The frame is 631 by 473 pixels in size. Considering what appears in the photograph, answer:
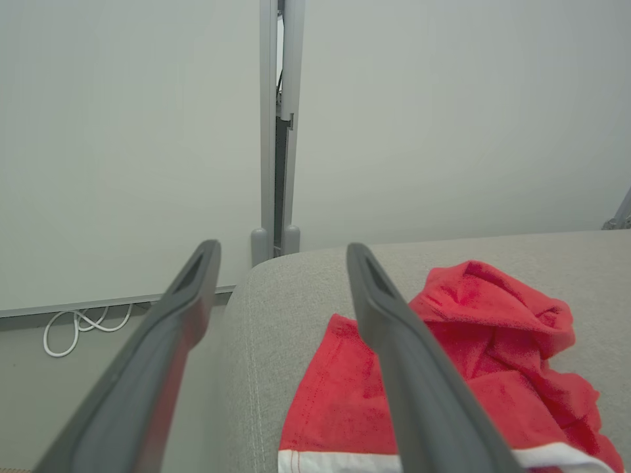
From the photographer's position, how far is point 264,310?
1.232ft

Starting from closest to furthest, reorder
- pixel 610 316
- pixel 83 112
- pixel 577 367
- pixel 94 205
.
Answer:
1. pixel 577 367
2. pixel 610 316
3. pixel 83 112
4. pixel 94 205

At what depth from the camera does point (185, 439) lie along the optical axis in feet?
1.831

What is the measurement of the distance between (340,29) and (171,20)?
300 millimetres

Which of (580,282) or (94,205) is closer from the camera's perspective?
(580,282)

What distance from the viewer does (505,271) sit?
43.8 cm

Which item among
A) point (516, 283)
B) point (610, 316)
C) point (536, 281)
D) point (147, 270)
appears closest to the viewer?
point (516, 283)

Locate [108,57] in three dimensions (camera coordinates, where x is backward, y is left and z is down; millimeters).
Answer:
(-504, 352, -306)

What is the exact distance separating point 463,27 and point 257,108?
0.442 meters

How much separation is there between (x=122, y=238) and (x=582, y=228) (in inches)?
53.20

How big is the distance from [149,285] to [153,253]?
3.73 inches

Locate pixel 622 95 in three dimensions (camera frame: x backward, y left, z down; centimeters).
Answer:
(-84.3, -78.7, -36.2)

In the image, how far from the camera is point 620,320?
0.359 meters

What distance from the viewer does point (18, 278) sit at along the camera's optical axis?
0.637m

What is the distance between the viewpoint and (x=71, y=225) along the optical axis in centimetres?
61.9

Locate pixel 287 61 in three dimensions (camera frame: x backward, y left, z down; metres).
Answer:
(-0.595, 0.053, -0.330)

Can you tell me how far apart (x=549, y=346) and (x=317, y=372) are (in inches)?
6.85

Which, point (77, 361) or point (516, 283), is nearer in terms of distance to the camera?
point (516, 283)

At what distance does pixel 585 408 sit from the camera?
212 millimetres

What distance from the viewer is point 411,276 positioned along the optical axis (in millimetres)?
418

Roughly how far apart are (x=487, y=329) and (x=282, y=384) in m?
0.173

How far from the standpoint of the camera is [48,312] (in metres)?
0.700

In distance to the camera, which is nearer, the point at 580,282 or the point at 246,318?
the point at 246,318
